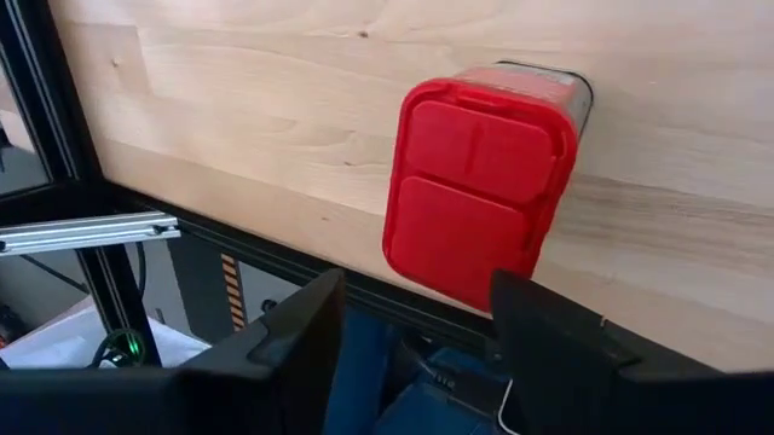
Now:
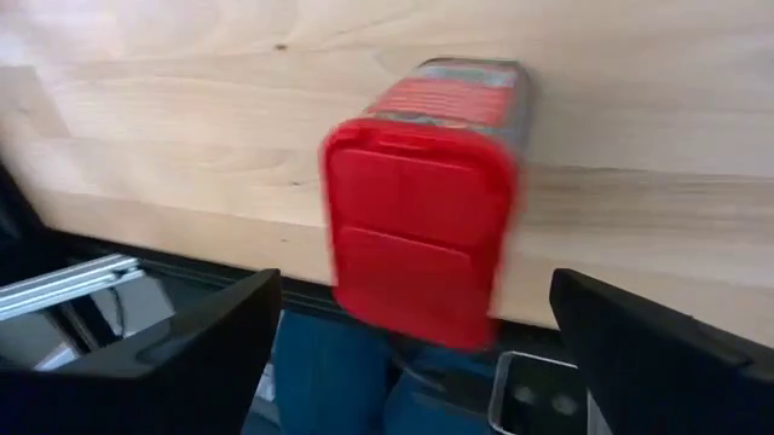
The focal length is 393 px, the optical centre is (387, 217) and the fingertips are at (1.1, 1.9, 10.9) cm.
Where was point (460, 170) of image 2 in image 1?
[531, 128]
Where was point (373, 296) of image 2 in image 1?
[418, 246]
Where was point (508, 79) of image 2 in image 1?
[572, 81]
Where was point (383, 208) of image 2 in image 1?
[449, 155]
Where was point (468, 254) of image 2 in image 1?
[522, 212]
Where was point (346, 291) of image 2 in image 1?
[394, 241]
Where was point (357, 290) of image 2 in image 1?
[405, 241]
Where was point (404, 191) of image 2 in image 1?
[474, 144]
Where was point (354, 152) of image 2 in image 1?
[435, 104]
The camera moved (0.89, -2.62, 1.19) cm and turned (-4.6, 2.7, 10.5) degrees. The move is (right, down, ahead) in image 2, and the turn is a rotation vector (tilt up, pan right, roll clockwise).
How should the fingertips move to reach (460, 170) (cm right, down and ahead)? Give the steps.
Same point in image 1: (531, 128)
Lens distortion: small
Without the rotation = (531, 128) rotated by (4.6, -2.7, -10.5) degrees = (492, 72)
Disparity in y = 72 − 170 = -98 px
Pixels from centre = 72 − 217 = -145 px
Depth = (focal length × move down − pixels from centre × move ahead) ÷ disparity = (393 × (-2.62) − (-145) × 1.19) ÷ (-98) = (-1029.66 − (-172.55)) ÷ (-98) = -857.11 ÷ (-98) = 8.7 cm
Right of the camera = (x − centre x) × depth ÷ focal length = (460 − 387) × 8.7 ÷ 393 = 1.6 cm
Down from the camera = (y − centre y) × depth ÷ focal length = (170 − 217) × 8.7 ÷ 393 = -1.0 cm
Offset = (right, down, depth) − fingertips = (1.6, -1.0, 8.7) − (1.1, 1.9, 10.9) = (0.5, -2.9, -2.2) cm
Between the fingers? no
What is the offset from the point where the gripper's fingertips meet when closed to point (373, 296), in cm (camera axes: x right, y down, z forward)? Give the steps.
Same point in image 1: (418, 246)
Lens distortion: small
Without the rotation = (418, 246) rotated by (4.6, -2.7, -10.5) degrees = (401, 210)
Disparity in y = 210 − 296 = -86 px
Pixels from centre = 210 − 217 = -7 px
Depth = (focal length × move down − pixels from centre × move ahead) ÷ disparity = (393 × (-2.62) − (-7) × 1.19) ÷ (-86) = (-1029.66 − (-8.33)) ÷ (-86) = -1021.33 ÷ (-86) = 11.9 cm
Right of the camera = (x − centre x) × depth ÷ focal length = (373 − 387) × 11.9 ÷ 393 = -0.4 cm
Down from the camera = (y − centre y) × depth ÷ focal length = (296 − 217) × 11.9 ÷ 393 = 2.4 cm
Offset = (right, down, depth) − fingertips = (-0.4, 2.4, 11.9) − (1.1, 1.9, 10.9) = (-1.5, 0.5, 1.0) cm
Between the fingers? maybe
